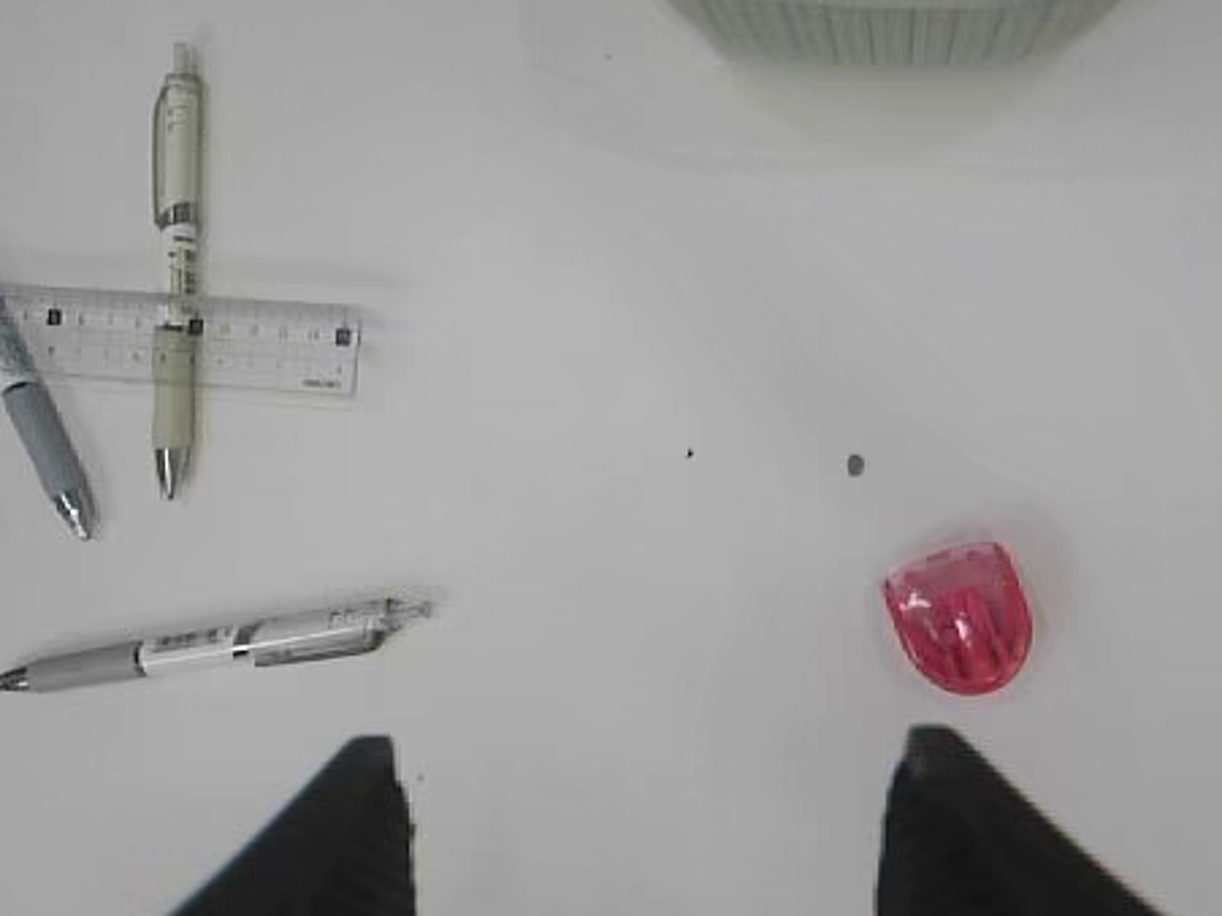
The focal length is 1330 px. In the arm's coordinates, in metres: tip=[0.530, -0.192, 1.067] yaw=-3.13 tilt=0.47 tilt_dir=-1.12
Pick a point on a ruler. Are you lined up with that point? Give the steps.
Ruler: at (82, 331)
Where the gripper would land: (816, 567)
Offset right in the picture ≈ -0.240 m
Offset up in the picture ≈ 0.076 m
Picture right, in the arm's axes = (cos(yaw), sin(yaw)) = (cos(-3.13), sin(-3.13)) = (-1.000, -0.012)
Picture up, in the arm's axes = (-sin(yaw), cos(yaw)) = (0.012, -1.000)
Move = offset right * picture right + offset up * picture up = -0.240 * (-1.000, -0.012) + 0.076 * (0.012, -1.000) = (0.241, -0.073) m
Target = tip + move = (0.530, -0.192) + (0.241, -0.073) = (0.771, -0.265) m
Distance to move = sqrt(0.241^2 + (-0.073)^2) = 0.252 m
Lined up (within 0.02 m)? 0.252 >= 0.02, so no
